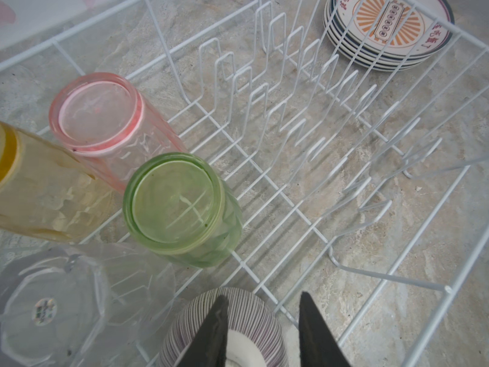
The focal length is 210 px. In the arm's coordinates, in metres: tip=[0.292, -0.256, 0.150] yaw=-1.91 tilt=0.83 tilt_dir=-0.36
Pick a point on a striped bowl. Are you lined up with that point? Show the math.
Striped bowl: pixel (256, 314)
Going straight down, the gripper lands at: (253, 286)
Gap right in the picture ≈ 0.002 m
Gap up in the picture ≈ -0.016 m
Picture right, in the arm's axes = (cos(yaw), sin(yaw)) = (cos(-1.91), sin(-1.91)) = (-0.333, -0.943)
Picture up, in the arm's axes = (-sin(yaw), cos(yaw)) = (0.943, -0.333)
Move = gap right * picture right + gap up * picture up = 0.002 * (-0.333, -0.943) + (-0.016) * (0.943, -0.333) = (-0.016, 0.003) m
Target = tip + move = (0.292, -0.256) + (-0.016, 0.003) = (0.276, -0.253) m
Length of the move = sqrt((-0.016)^2 + 0.003^2) = 0.016 m
Lined up (within 0.02 m)? 0.016 < 0.02, so yes
